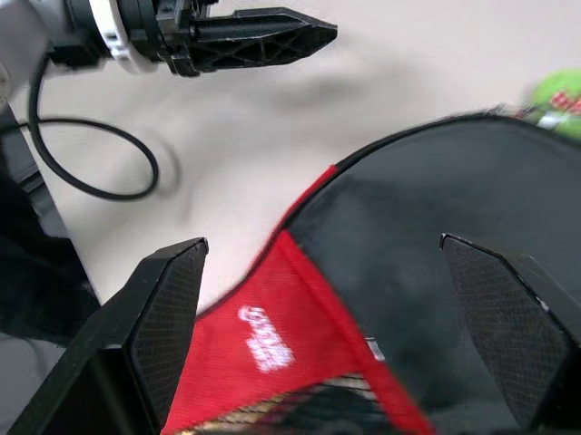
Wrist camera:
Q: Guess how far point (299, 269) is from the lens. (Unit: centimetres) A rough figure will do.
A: Approximately 20 centimetres.
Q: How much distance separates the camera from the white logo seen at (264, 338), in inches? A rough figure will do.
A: 7 inches, roughly.
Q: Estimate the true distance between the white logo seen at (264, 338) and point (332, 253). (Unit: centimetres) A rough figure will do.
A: About 6 centimetres, straight-line.
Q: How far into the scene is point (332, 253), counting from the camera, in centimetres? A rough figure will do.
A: Approximately 20 centimetres.
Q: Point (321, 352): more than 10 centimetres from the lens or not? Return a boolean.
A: True
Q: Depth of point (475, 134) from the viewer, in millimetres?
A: Roughly 215 millimetres from the viewpoint.
